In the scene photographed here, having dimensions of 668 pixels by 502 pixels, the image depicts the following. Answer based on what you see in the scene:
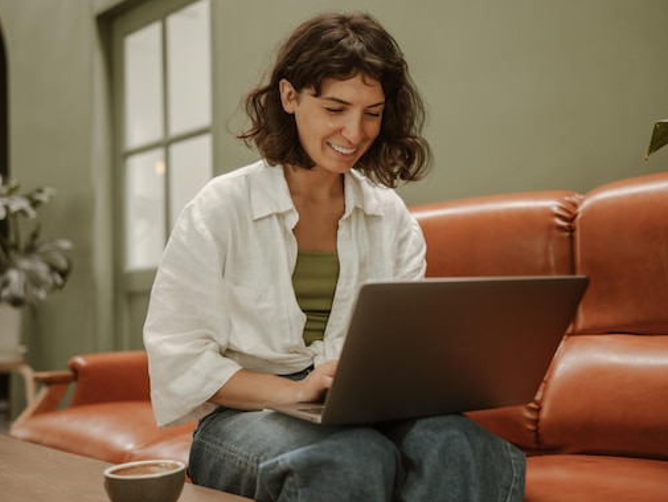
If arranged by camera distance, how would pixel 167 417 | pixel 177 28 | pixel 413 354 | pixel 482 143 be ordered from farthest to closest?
pixel 177 28 → pixel 482 143 → pixel 167 417 → pixel 413 354

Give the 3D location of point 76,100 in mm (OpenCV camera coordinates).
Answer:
(-1221, -715, 3828)

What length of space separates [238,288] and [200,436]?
0.83 ft

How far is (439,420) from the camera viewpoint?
1124 millimetres

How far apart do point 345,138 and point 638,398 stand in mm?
724

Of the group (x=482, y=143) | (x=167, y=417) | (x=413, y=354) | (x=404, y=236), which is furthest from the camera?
(x=482, y=143)

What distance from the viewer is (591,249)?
1.67m

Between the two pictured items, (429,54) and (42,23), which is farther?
(42,23)

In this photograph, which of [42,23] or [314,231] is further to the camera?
[42,23]

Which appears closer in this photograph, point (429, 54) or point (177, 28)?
point (429, 54)

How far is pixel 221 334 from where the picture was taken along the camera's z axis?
131 cm

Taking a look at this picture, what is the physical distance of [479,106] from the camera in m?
2.23

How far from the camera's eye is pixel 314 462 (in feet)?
3.33

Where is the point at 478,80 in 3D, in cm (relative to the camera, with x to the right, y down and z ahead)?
(41, -48, 224)

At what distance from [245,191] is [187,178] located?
81.3 inches

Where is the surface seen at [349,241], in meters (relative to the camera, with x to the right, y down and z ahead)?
(0.03, -0.02, 1.49)

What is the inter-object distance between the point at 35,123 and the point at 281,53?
9.97ft

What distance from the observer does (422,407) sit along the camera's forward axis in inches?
44.5

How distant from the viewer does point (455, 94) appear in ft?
7.53

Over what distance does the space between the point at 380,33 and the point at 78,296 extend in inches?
108

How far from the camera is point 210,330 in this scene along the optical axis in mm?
1304

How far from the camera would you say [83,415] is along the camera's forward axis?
2.15 metres

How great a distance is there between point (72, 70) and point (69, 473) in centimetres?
311
